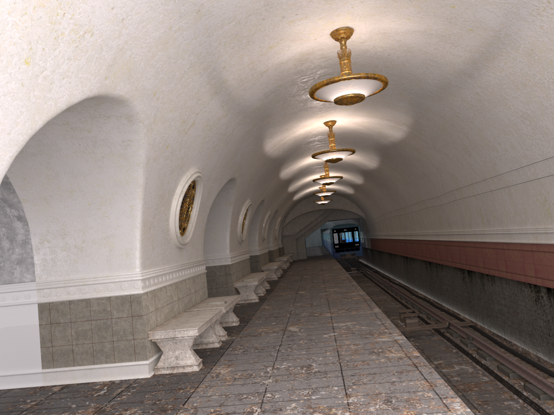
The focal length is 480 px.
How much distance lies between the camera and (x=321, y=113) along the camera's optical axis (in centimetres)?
1008

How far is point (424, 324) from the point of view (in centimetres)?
1250

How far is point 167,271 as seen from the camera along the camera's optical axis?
6656 mm

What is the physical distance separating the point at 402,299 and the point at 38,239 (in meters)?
13.0

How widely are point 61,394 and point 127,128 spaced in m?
2.98

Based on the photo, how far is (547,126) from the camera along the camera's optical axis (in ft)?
20.4

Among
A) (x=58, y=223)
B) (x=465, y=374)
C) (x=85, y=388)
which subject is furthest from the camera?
(x=465, y=374)

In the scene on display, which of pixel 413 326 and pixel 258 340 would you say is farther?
pixel 413 326

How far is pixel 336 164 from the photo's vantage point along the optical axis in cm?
1751

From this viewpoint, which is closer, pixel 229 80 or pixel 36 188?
pixel 36 188

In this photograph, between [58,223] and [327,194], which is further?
[327,194]

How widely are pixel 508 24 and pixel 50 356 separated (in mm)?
6415

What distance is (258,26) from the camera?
208 inches

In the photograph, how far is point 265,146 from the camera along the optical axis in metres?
10.6

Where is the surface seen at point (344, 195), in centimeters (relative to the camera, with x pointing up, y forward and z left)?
(72, 2832, -401)

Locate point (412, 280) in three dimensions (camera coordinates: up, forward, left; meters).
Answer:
(-2.83, 18.66, -5.27)

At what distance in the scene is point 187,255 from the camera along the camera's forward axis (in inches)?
308

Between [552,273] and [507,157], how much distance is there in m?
1.93

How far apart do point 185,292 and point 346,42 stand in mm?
4386

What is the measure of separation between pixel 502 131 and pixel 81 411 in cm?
676

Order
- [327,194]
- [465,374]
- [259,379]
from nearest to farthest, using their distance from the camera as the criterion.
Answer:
[259,379], [465,374], [327,194]

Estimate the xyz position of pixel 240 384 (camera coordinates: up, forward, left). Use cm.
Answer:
(-182, 493, 38)

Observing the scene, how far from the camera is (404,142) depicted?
11.5 m
